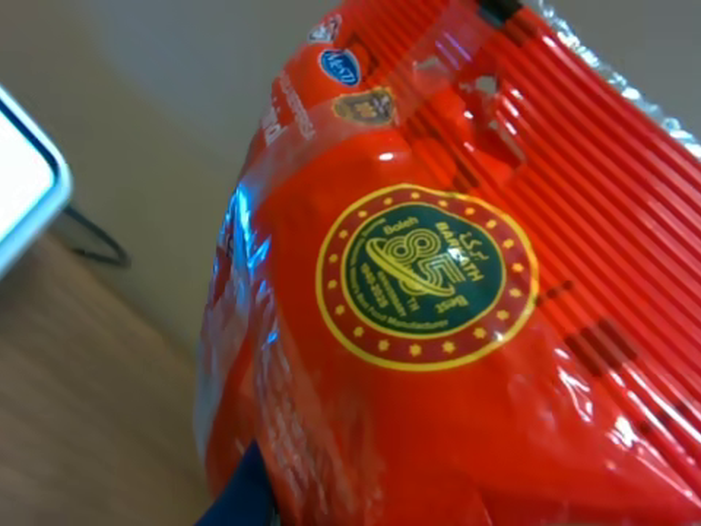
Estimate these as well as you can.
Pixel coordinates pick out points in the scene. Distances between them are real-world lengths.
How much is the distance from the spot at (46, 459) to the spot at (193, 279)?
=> 0.177 m or so.
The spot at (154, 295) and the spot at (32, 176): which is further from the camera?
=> It's the spot at (154, 295).
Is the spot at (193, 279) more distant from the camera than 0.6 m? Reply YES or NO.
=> NO
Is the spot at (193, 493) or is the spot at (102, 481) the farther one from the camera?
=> The spot at (193, 493).
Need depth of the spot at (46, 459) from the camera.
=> I'd say 0.293 m.
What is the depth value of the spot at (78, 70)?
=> Roughly 0.293 m from the viewpoint.
